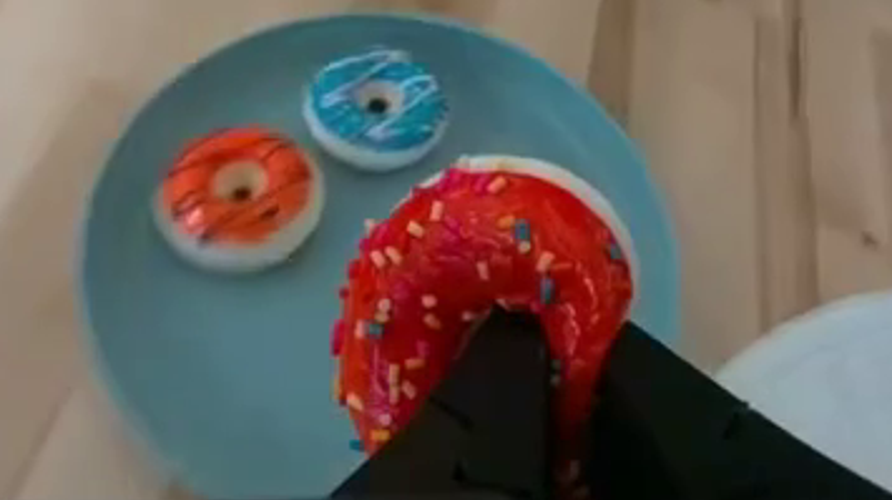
Would the teal plate at pixel x=207, y=340 be right of centre in a horizontally flipped copy of this image? Yes.
Hit the teal plate at pixel x=207, y=340 from its right side, as seen in the image: would it move toward the picture's middle? No.
